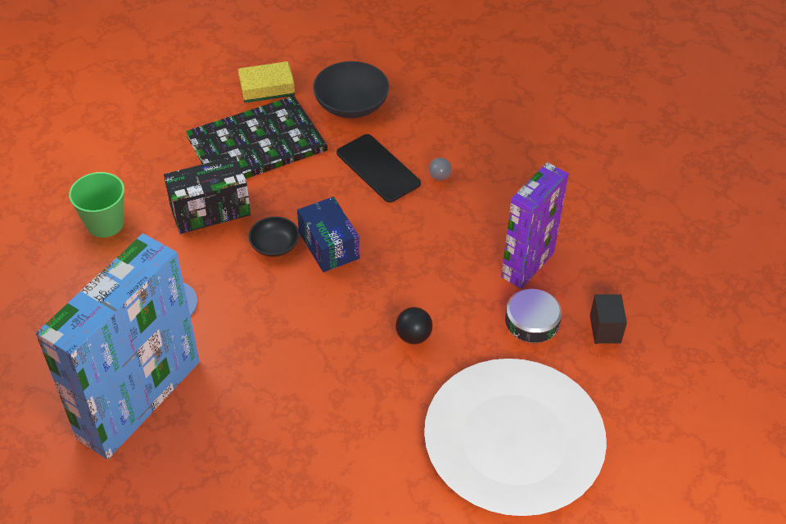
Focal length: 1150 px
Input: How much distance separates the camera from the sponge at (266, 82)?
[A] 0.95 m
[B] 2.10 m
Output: B
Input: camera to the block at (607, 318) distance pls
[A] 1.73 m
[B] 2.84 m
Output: A
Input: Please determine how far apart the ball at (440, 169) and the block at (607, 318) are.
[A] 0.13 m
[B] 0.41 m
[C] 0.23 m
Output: B
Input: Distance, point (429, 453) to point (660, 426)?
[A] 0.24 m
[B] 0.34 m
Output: B
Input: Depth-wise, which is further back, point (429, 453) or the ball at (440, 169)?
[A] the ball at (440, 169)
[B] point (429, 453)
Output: A
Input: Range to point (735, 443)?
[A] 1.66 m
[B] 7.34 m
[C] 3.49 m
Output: A
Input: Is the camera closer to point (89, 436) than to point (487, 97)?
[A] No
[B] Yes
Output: B
